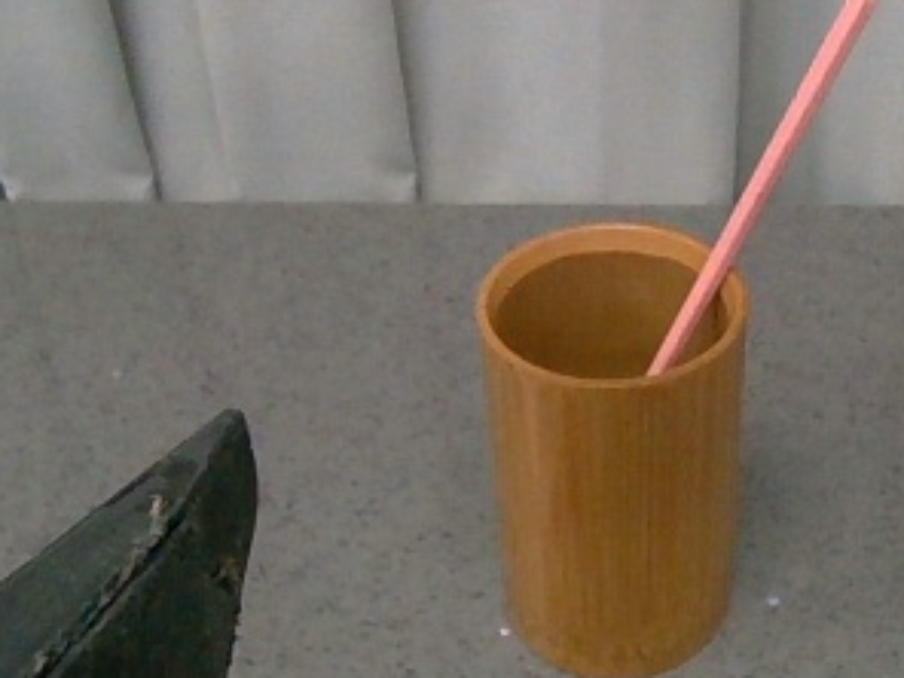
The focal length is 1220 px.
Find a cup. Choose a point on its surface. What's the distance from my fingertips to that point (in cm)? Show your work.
Where the fingertips would meet: at (725, 444), depth ~ 10.0 cm
Cup: at (612, 459), depth ~ 34.9 cm
Forward = object depth - fingertip depth = 34.9 - 10.0 = 24.9 cm
Right of the fingertips ~ -1.3 cm
Down from the fingertips ~ 6.0 cm
Distance = sqrt(forward**2 + right**2 + down**2) = sqrt(24.9**2 + (-1.3)**2 + 6.0**2) = 25.6 cm
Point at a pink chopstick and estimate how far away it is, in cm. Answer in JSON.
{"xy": [856, 10], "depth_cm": 35.8}
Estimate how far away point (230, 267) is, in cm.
60.2
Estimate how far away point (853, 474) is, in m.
0.482
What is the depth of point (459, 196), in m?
0.675
